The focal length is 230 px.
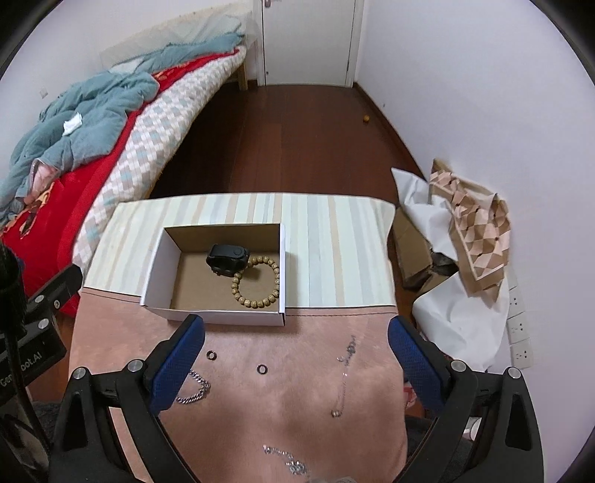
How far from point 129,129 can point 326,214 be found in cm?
69.1

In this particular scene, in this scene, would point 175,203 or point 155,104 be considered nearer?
point 175,203

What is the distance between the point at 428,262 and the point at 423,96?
922 mm

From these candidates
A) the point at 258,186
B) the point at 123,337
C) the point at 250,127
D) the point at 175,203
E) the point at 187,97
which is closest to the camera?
the point at 123,337

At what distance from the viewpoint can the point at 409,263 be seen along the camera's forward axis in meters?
0.728

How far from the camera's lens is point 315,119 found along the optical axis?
1.439m

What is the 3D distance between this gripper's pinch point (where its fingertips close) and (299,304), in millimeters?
196

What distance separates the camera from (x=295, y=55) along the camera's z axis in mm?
1556

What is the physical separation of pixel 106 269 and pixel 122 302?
92mm

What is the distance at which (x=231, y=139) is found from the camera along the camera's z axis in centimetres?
128.5

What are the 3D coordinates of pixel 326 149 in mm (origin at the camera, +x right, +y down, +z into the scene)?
(181, -606, 1239)

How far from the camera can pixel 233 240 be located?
0.331 meters

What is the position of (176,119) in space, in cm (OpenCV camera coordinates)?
(-41.4, -46.2, 61.4)

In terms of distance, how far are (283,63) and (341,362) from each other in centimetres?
237.6

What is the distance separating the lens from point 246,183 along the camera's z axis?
3.536ft

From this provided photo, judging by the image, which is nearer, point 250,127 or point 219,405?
point 219,405

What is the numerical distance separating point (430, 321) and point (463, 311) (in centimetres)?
12.2

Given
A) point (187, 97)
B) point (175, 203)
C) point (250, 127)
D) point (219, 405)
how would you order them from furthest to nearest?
point (250, 127) > point (187, 97) > point (175, 203) > point (219, 405)

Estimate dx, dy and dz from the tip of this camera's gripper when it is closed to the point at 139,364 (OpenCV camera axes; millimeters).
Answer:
(-58, 4, -68)

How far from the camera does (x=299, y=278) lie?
342 millimetres

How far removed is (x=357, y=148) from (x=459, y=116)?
0.690 m

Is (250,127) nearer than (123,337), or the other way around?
(123,337)

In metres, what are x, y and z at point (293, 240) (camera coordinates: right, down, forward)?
(-0.004, -0.019, 0.374)

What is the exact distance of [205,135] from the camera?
132.3 centimetres

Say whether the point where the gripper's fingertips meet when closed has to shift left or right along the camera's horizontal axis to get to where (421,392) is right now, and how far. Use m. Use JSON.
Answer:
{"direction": "right", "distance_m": 0.048}

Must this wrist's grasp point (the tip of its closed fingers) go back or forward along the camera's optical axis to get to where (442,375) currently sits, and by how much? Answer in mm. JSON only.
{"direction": "back", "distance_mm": 70}

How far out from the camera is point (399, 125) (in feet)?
3.995
